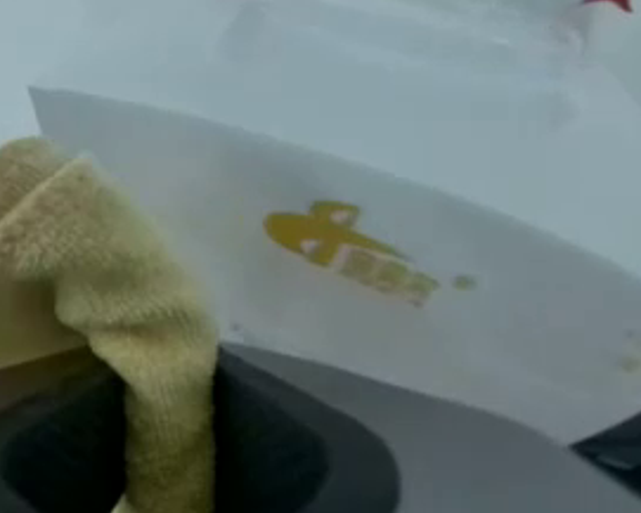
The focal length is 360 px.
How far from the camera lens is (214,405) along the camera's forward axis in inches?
3.84

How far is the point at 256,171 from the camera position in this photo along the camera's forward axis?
0.358 feet

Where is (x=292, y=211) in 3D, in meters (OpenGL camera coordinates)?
(-0.009, 0.014, -0.118)

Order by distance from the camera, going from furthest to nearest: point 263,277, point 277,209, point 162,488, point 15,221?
point 263,277, point 277,209, point 162,488, point 15,221

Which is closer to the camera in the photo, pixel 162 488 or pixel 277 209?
pixel 162 488

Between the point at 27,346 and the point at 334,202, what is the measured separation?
9.8 cm

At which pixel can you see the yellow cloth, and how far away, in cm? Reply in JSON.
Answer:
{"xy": [83, 280], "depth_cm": 7.2}

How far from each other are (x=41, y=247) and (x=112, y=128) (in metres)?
0.07

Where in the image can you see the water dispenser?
[426, 261]

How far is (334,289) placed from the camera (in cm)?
14.3

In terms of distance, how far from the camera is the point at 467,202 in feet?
0.33

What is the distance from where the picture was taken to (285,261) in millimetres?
138

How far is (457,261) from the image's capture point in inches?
4.61

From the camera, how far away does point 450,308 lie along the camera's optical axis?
135mm

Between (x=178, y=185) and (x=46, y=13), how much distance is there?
512 millimetres

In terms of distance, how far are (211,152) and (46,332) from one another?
7.4 centimetres

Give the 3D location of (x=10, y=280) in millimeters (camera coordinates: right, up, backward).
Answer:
(-71, -10, -65)

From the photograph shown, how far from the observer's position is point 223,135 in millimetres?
102

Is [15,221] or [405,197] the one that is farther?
[405,197]
